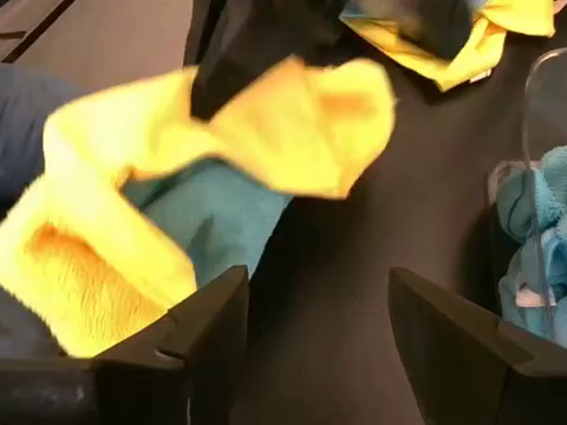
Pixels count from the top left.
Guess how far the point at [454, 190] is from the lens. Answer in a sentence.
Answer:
Measured from the camera, the point at [454, 190] is 32.5 cm away.
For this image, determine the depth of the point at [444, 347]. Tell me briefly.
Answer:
The depth of the point at [444, 347] is 7.6 cm.
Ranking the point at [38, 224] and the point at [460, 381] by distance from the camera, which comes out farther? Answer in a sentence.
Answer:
Comparing how far the point at [38, 224] and the point at [460, 381] are from the camera, the farther is the point at [38, 224].
